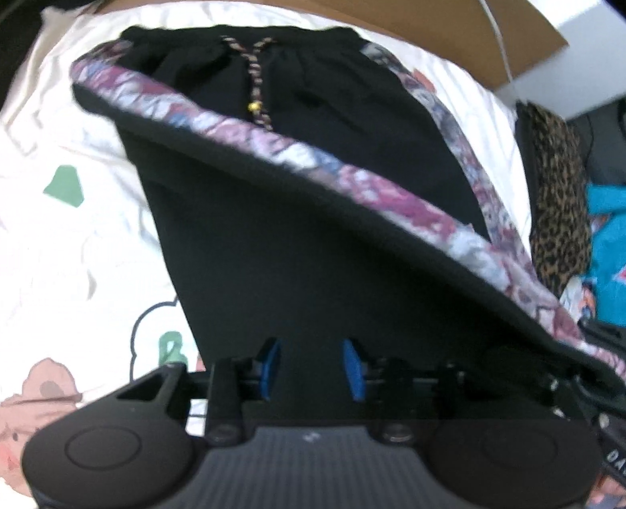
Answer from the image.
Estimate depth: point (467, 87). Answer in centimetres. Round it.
41 cm

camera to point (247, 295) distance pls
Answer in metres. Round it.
0.23 m

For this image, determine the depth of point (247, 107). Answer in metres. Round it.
0.26 m

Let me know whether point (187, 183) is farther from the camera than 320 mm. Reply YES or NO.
NO

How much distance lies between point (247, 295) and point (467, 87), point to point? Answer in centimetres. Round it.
50 cm

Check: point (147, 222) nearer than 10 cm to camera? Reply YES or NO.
NO

